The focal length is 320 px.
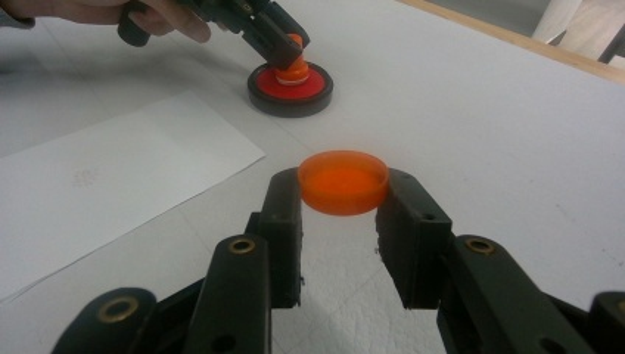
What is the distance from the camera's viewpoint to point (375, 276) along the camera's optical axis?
0.16 m

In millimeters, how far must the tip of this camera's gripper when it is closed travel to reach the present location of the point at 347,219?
72

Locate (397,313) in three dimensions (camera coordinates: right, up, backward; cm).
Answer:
(3.9, -6.3, -14.6)

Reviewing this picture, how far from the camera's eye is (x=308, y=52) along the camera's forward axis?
0.32 meters

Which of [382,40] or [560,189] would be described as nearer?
[560,189]

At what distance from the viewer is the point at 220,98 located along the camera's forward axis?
25.8cm

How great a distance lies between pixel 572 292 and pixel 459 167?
0.09 meters

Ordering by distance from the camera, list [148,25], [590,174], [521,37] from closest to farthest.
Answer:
[590,174], [148,25], [521,37]

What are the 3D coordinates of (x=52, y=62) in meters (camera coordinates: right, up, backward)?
(-0.231, 0.101, -0.283)

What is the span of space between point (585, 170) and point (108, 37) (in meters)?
0.43

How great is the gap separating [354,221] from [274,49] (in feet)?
0.45

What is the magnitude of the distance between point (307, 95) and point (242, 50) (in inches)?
4.53

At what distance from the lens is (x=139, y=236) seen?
0.549 ft

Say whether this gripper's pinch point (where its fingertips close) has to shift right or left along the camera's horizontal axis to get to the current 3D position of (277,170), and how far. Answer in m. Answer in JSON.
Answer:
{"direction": "left", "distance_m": 0.031}

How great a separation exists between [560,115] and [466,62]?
10.1cm

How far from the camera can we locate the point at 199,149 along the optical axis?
215 millimetres

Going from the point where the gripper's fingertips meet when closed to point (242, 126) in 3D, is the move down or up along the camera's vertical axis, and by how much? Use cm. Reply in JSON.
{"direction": "up", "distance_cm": 4.3}

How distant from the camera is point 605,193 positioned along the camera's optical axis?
0.20 m

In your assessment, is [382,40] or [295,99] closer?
[295,99]

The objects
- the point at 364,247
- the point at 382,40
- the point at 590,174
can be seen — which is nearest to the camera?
the point at 364,247

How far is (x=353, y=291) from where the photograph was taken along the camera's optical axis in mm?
152

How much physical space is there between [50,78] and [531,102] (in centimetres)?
40.8

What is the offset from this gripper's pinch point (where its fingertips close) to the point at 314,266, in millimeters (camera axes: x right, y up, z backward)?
(-7, -38, -48)

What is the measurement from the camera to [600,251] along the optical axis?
174 millimetres

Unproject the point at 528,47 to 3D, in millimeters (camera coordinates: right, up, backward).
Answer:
(272, 161, -399)

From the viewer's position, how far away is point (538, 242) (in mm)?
176
